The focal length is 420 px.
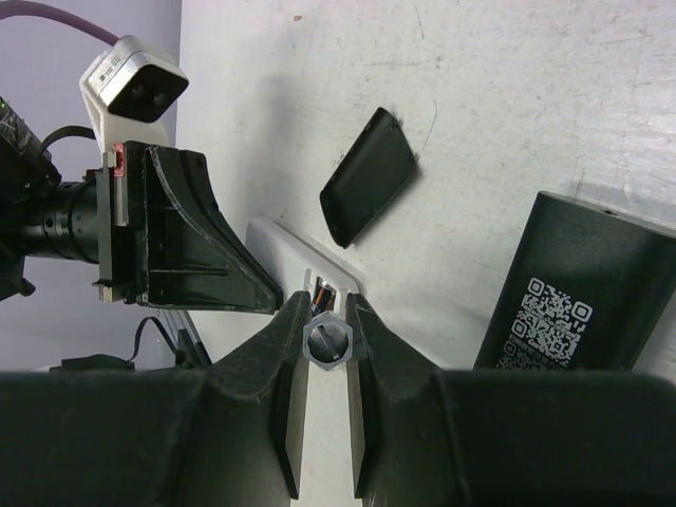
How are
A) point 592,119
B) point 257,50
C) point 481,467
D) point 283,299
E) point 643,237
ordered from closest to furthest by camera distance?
point 481,467 → point 643,237 → point 592,119 → point 283,299 → point 257,50

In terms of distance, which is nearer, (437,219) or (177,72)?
(437,219)

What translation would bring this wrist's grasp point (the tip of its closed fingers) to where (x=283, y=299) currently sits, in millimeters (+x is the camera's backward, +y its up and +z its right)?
(-109, -11, -29)

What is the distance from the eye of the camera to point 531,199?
0.13 m

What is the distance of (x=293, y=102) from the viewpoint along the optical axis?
28.0cm

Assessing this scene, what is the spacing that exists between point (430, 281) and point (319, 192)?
10.5 cm

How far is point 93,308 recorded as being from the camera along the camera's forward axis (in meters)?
0.70

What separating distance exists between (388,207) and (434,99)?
5.1cm

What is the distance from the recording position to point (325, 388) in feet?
0.82

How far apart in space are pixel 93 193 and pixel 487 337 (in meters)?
0.26

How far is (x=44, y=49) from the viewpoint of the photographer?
0.56 meters

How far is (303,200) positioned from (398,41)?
115 millimetres

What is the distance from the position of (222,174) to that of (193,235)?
0.18m

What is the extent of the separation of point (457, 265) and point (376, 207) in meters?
0.05

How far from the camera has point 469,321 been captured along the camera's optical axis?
15.5 centimetres

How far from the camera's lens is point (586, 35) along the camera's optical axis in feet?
0.38

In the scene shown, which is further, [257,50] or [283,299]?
[257,50]

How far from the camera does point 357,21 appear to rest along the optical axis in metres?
0.21

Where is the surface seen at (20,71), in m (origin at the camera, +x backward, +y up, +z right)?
(-0.553, 0.243, -0.424)

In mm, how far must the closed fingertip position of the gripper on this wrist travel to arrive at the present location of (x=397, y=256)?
54

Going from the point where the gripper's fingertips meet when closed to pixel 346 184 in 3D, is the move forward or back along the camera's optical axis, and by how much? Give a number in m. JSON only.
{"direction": "forward", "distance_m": 0.068}

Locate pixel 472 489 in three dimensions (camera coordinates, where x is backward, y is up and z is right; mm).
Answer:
(-29, -17, 10)

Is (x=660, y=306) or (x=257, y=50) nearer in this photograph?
(x=660, y=306)

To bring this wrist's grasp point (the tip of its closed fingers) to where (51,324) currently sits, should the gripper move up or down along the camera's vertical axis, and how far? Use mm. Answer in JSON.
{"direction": "down", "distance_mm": 101}

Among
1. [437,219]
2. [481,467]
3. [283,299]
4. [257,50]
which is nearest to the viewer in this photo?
[481,467]

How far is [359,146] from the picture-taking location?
20.6 centimetres

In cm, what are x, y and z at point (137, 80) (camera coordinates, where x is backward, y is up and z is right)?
(-24.6, 10.2, -11.8)
